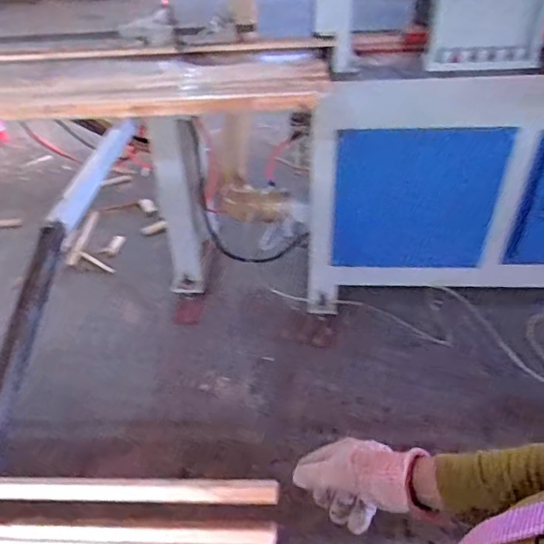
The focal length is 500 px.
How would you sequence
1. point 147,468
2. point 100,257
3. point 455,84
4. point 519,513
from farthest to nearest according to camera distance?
point 100,257, point 147,468, point 455,84, point 519,513

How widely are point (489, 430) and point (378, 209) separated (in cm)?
81.2

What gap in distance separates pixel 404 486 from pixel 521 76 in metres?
1.21

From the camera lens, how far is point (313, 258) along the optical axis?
7.022 feet

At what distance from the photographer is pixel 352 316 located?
79.67 inches

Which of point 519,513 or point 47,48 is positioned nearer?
point 519,513

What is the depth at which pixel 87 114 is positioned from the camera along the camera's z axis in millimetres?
1439

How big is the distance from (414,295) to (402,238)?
10.23 inches

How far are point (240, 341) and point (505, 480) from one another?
1.57 meters

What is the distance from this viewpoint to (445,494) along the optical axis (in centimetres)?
50.2

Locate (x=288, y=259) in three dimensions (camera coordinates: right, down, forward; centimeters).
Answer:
(6.9, -5.5, 222.5)

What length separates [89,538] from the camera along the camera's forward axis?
1.992ft

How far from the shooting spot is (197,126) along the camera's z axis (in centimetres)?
188.1

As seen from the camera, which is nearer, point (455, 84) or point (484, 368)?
point (455, 84)

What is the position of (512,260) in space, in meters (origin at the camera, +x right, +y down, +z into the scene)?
(0.837, -0.041, 1.789)

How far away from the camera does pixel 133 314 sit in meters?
2.24

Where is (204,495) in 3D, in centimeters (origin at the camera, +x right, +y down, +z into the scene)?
(-8.6, 28.3, 63.3)

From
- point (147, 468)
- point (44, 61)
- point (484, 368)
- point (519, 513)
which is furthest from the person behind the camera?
point (44, 61)

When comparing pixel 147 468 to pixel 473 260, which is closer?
pixel 147 468

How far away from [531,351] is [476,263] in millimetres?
349

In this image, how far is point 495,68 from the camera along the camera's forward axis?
4.512ft

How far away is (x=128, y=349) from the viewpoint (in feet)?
6.80

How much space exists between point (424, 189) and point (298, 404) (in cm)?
84.4
